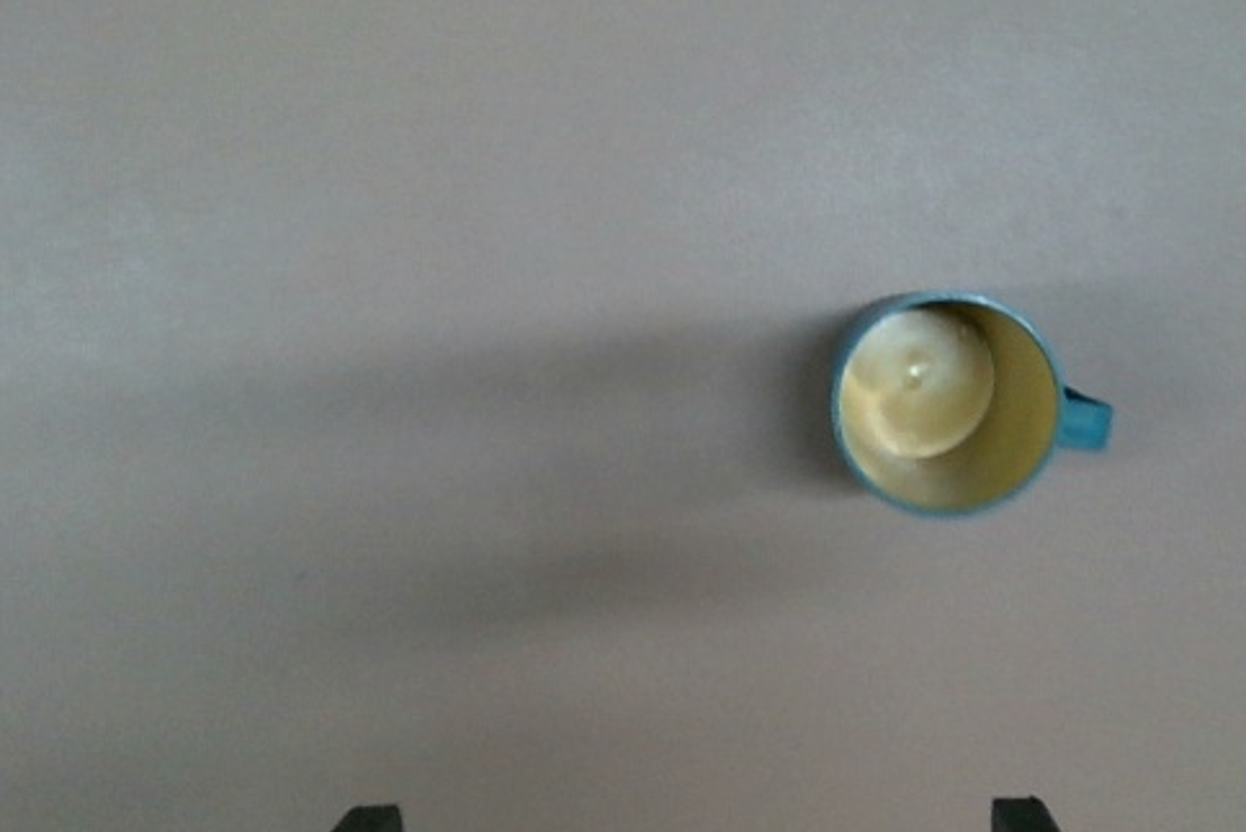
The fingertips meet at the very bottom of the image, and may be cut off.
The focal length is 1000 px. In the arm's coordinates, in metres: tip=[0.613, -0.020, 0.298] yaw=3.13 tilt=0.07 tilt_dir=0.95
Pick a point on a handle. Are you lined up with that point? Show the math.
Handle: at (1085, 421)
Going straight down, the gripper lands at: (764, 468)
Offset right in the image ~ 0.137 m
Offset up in the image ~ 0.027 m
Image right, in the arm's axes = (cos(yaw), sin(yaw)) = (cos(3.13), sin(3.13)) = (-1.000, 0.012)
Image up, in the arm's axes = (-sin(yaw), cos(yaw)) = (-0.012, -1.000)
Move = offset right * image right + offset up * image up = 0.137 * (-1.000, 0.012) + 0.027 * (-0.012, -1.000) = (-0.137, -0.025) m
Target = tip + move = (0.613, -0.020) + (-0.137, -0.025) = (0.476, -0.045) m
Length of the move = sqrt((-0.137)**2 + (-0.025)**2) = 0.139 m
Lined up (within 0.02 m)? 0.139 >= 0.02, so no
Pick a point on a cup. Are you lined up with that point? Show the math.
Cup: at (953, 408)
Going straight down, the gripper lands at: (764, 468)
Offset right in the image ~ 0.086 m
Offset up in the image ~ 0.028 m
Image right, in the arm's axes = (cos(yaw), sin(yaw)) = (cos(3.13), sin(3.13)) = (-1.000, 0.012)
Image up, in the arm's axes = (-sin(yaw), cos(yaw)) = (-0.012, -1.000)
Move = offset right * image right + offset up * image up = 0.086 * (-1.000, 0.012) + 0.028 * (-0.012, -1.000) = (-0.086, -0.027) m
Target = tip + move = (0.613, -0.020) + (-0.086, -0.027) = (0.527, -0.047) m
Length of the move = sqrt((-0.086)**2 + (-0.027)**2) = 0.090 m
Lined up (within 0.02 m)? 0.090 >= 0.02, so no
